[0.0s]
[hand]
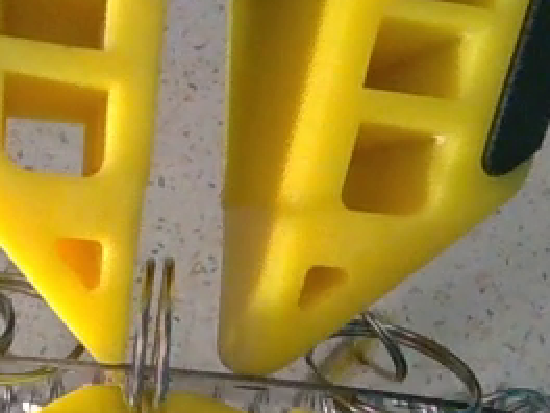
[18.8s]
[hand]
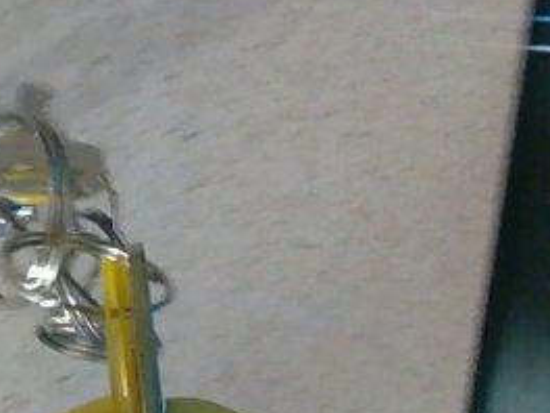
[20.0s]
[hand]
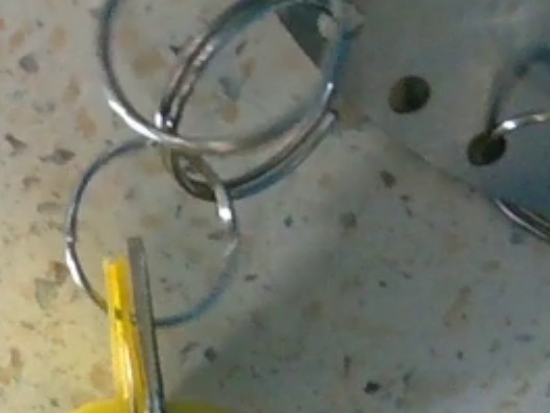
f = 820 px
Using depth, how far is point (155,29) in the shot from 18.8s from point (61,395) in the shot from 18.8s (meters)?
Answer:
About 0.144 m.
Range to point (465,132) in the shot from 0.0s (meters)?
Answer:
Estimated at 0.090 m.
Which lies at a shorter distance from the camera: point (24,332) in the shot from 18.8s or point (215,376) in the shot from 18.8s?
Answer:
It looks like point (24,332) in the shot from 18.8s is nearer.
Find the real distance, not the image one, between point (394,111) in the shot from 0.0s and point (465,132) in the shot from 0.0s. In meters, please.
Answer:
About 0.008 m apart.
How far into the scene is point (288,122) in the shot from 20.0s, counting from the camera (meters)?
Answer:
The camera is 0.089 m from point (288,122) in the shot from 20.0s.
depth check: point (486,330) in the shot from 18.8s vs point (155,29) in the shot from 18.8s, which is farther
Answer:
Point (486,330) in the shot from 18.8s, it's more distant.
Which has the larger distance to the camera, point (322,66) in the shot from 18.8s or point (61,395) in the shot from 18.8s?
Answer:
Looks like point (322,66) in the shot from 18.8s.
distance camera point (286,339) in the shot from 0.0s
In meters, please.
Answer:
Estimated at 0.094 m.
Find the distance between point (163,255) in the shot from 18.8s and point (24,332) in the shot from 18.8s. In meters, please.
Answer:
That's roughly 0.068 m.
